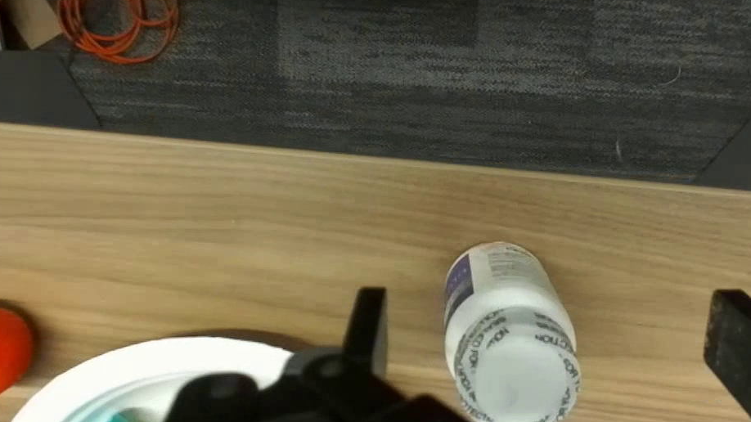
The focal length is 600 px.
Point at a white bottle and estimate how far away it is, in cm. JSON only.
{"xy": [517, 374], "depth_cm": 18.8}
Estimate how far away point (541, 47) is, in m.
1.37
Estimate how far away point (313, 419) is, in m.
0.11
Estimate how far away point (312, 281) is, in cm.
27.1
